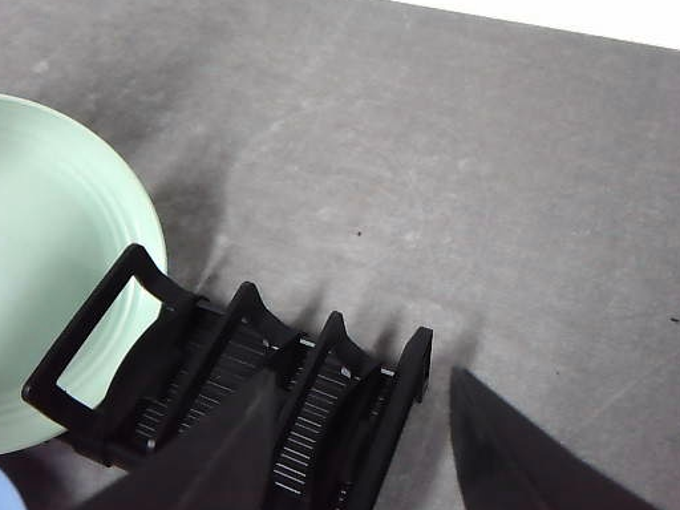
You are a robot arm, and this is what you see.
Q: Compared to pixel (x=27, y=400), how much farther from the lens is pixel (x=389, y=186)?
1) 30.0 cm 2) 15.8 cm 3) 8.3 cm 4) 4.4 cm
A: 2
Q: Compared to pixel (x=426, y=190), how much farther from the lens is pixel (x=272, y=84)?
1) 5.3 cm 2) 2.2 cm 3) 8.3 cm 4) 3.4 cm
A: 3
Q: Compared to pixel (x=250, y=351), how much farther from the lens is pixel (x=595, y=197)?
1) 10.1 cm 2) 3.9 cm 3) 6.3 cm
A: 3
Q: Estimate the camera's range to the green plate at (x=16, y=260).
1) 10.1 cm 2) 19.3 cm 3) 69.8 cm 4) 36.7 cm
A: 4
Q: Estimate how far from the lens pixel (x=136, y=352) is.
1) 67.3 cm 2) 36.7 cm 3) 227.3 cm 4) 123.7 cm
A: 2
